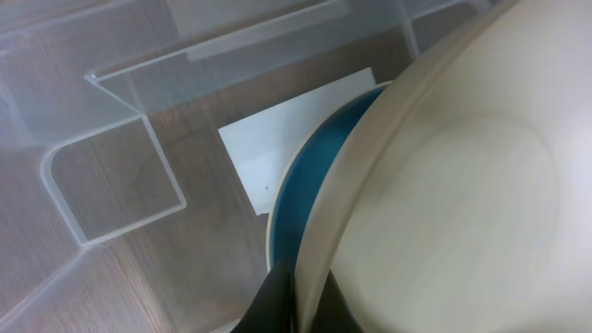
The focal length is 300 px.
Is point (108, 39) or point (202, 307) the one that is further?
point (202, 307)

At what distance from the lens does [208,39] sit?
215 millimetres

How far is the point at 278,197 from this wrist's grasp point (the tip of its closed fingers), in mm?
80

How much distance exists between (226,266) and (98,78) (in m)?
0.163

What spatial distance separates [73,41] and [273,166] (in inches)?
6.25

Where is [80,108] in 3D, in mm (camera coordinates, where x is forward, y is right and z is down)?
(202, -144, -39)

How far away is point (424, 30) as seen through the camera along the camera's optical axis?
248mm

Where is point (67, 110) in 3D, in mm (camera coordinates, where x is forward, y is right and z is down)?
(201, -152, -37)

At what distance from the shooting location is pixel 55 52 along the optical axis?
0.643 feet

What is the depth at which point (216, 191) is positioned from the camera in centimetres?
22.6

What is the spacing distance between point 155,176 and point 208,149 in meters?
0.042

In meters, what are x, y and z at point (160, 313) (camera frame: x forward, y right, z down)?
(0.226, -0.101, 0.112)

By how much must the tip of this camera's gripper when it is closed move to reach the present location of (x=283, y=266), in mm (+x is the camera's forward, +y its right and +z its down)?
(-11, -3, -6)

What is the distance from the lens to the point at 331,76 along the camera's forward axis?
0.236 meters

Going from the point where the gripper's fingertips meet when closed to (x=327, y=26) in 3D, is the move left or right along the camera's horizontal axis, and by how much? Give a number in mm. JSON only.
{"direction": "right", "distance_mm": 27}

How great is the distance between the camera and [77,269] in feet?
0.691

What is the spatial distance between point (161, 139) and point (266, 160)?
7.7cm

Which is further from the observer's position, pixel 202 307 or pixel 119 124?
pixel 202 307

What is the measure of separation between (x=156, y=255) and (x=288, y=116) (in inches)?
5.64

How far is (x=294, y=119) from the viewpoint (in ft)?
0.764

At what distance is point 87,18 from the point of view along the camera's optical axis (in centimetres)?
19.8

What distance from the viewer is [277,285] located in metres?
0.073

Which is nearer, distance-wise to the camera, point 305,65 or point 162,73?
point 162,73

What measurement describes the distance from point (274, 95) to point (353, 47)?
0.075 m

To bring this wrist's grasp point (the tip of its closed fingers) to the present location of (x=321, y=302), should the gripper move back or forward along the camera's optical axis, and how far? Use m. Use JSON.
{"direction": "back", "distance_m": 0.030}
